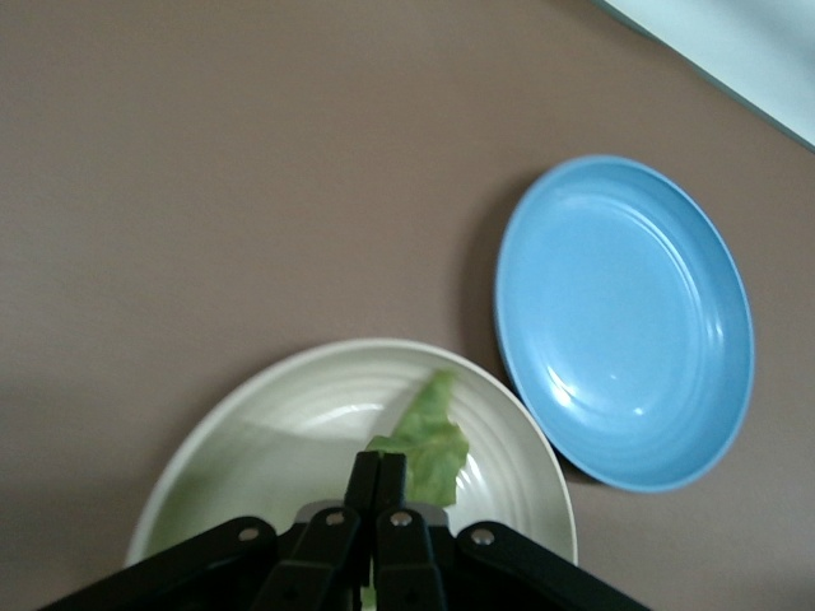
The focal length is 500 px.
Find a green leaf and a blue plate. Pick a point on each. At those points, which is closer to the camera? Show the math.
Green leaf: pixel (434, 444), depth ≈ 22.9 cm
Blue plate: pixel (624, 308), depth ≈ 31.3 cm
Comparison: 22.9 < 31.3
Closer to the camera: green leaf
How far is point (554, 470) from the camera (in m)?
0.243
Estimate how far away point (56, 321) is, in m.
0.197
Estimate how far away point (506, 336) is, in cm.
24.6
